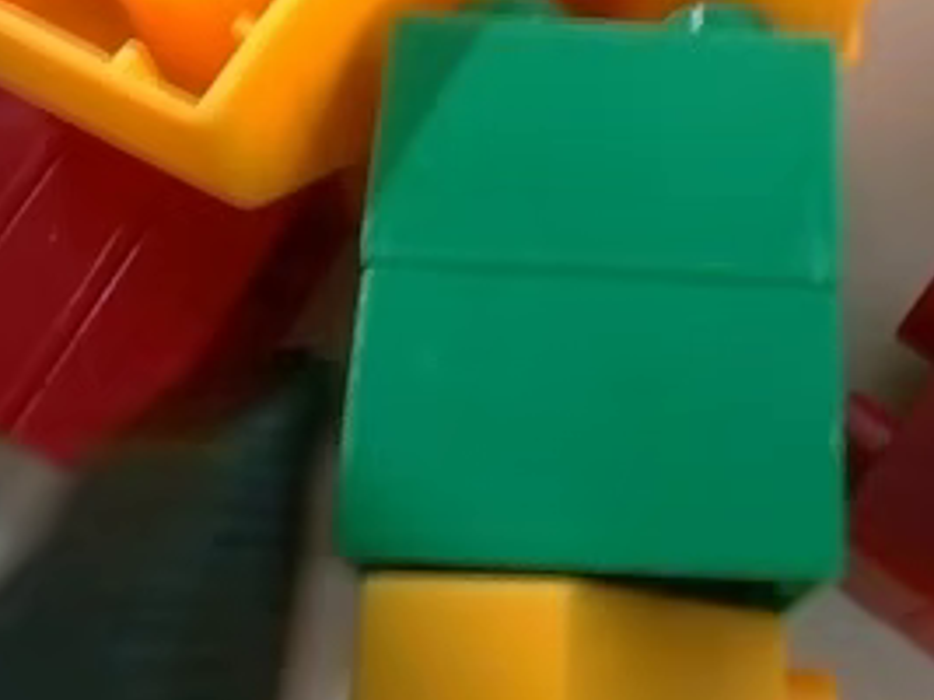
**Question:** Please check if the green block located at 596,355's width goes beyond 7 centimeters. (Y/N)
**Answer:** N.

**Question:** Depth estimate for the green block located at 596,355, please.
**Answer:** ~9 centimeters.

